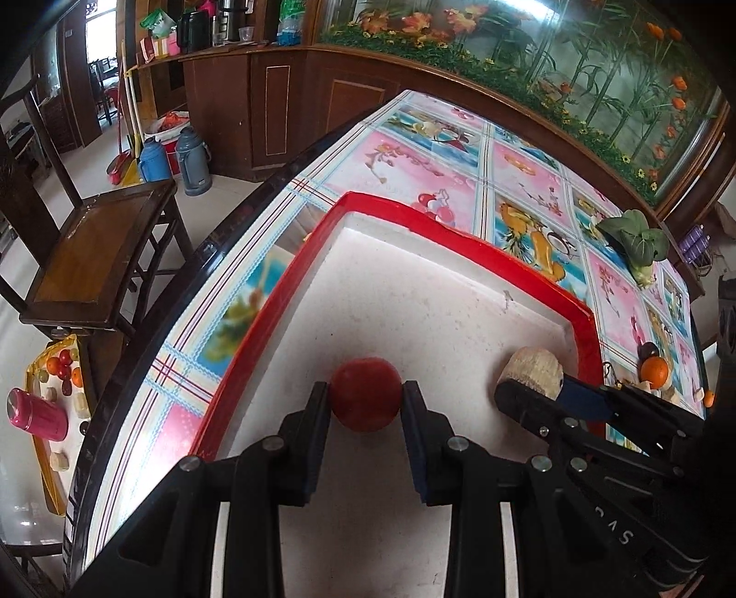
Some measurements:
Checking: how far is the red fruit seen at (x=365, y=394) from my camera right now? Use a full sentence. The depth of the red fruit seen at (x=365, y=394) is 105 mm.
How much farther away does the tray seen at (x=465, y=239) sit than the chunk seen at (x=533, y=370)? Use a full sentence. Measured from the camera, the tray seen at (x=465, y=239) sits behind the chunk seen at (x=533, y=370) by 40 mm.
how far away is pixel (x=587, y=309) from the camera in this shot
Use a full sentence. Looking through the camera, pixel (x=587, y=309) is about 156 mm away.
Which is farther from the spot the photo was taken from, pixel (x=353, y=504) or pixel (x=230, y=319)? Use a full sentence. Depth comparison of pixel (x=353, y=504) and pixel (x=230, y=319): the farther is pixel (x=230, y=319).
Not the pixel distance, the real one: how far is the red fruit seen at (x=365, y=394) from the chunk seen at (x=533, y=370)? Use a full sentence. In the real scene, the red fruit seen at (x=365, y=394) and the chunk seen at (x=533, y=370) are separated by 85 mm, point to point.
What's the camera's distance to pixel (x=464, y=285)? Use a full sentence. Measured from the camera, pixel (x=464, y=285) is 177 mm away.
quick check: pixel (x=165, y=441) or pixel (x=154, y=262) closer to cam? Use a full sentence. Pixel (x=165, y=441) and pixel (x=154, y=262) differ in depth, and the closer of them is pixel (x=165, y=441).
Roughly how far is pixel (x=587, y=309) from the tray seen at (x=465, y=239) in the actual scene? Use a full sentence. Measured in 3D, the distance from pixel (x=587, y=309) to the tray seen at (x=465, y=239) is 107 mm.
